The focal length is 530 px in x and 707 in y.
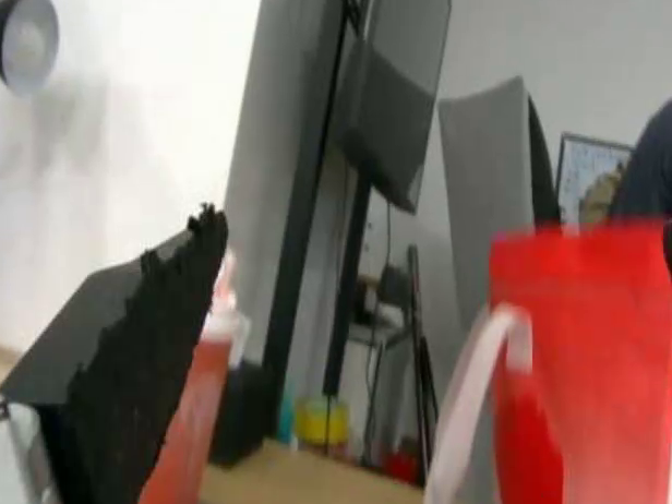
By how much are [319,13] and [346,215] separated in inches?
18.73

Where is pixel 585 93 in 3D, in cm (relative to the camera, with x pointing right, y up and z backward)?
(130.1, 62.4, -261.4)

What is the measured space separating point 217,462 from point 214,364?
0.312 meters

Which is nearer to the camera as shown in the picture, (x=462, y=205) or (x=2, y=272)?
(x=2, y=272)

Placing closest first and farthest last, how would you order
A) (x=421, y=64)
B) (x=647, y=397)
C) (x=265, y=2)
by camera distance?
(x=647, y=397)
(x=265, y=2)
(x=421, y=64)

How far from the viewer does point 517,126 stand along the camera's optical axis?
1.598 metres

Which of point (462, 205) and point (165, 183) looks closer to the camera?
point (165, 183)

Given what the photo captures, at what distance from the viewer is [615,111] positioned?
2.562 meters

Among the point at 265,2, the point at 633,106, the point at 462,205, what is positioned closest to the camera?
the point at 265,2

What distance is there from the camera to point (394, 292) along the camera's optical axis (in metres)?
2.644

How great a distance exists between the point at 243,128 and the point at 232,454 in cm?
42.6

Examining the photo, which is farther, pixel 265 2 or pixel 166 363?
pixel 265 2

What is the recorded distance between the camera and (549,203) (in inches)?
71.44

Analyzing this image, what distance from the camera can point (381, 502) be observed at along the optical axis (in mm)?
759

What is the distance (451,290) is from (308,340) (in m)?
1.637

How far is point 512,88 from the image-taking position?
1.592 m

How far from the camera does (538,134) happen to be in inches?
67.18

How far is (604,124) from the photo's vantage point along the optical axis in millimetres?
2577

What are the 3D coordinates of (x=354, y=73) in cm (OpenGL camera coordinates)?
(3.0, 21.3, -83.8)

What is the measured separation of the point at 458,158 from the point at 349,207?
570 mm

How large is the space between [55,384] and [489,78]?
9.606 ft

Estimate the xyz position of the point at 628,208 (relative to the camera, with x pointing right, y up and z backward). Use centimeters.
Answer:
(68.2, 7.5, -115.9)

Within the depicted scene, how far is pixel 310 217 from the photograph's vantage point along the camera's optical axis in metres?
1.056
